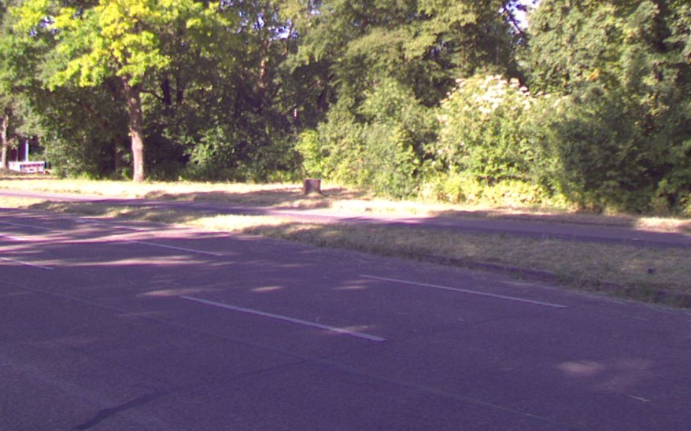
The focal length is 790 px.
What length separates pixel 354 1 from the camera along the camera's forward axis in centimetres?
3045

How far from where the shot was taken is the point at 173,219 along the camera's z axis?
1951 cm

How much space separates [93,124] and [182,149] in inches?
183

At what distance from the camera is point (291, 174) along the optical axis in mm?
34352

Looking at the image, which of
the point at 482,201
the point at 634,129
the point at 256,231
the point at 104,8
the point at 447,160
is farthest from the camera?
the point at 104,8

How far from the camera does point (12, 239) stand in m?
14.9

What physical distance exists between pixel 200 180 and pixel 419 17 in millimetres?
13408

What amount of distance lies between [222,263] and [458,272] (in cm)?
355

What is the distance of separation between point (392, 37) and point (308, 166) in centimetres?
599

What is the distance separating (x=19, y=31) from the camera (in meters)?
32.0

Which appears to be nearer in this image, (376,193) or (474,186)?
(474,186)

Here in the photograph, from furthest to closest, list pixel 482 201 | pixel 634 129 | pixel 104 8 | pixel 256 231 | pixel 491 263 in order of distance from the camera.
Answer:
pixel 104 8 → pixel 482 201 → pixel 634 129 → pixel 256 231 → pixel 491 263

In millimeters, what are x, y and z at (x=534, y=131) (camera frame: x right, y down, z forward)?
(5071, -2227, 21511)

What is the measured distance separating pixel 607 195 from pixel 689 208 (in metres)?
1.67

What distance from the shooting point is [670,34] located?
63.2 feet

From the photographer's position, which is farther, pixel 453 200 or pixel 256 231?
pixel 453 200

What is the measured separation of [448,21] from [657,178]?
14.1 metres

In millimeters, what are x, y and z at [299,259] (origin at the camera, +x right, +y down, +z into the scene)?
(-756, 678, 12814)

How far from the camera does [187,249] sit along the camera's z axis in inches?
552

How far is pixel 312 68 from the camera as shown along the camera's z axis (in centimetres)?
3774

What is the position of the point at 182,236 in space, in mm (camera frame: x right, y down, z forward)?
(-3391, 425, 16237)

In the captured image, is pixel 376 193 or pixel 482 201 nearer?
pixel 482 201

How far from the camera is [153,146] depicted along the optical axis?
133 ft
